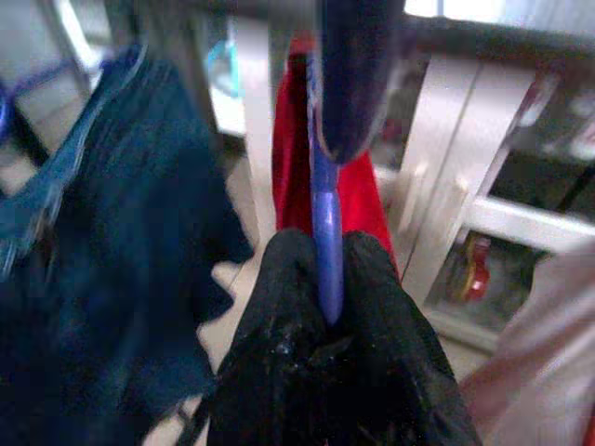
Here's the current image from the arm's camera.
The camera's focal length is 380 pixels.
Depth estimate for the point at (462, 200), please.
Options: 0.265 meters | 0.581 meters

0.581 meters

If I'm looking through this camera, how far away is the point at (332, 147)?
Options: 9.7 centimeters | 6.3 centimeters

6.3 centimeters

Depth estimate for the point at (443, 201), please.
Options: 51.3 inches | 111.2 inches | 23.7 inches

23.7 inches

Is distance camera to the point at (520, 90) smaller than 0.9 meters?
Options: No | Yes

Yes

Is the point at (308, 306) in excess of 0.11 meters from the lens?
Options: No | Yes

No

